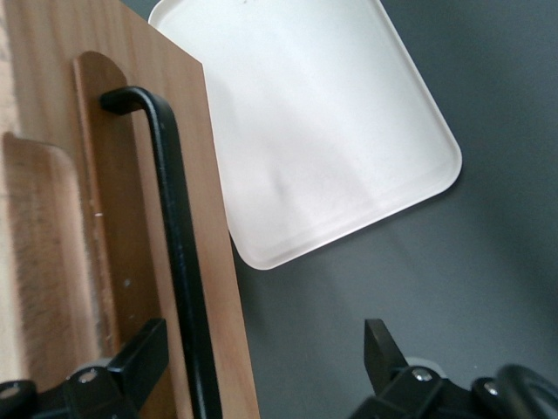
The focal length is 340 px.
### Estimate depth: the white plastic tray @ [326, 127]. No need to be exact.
38 cm

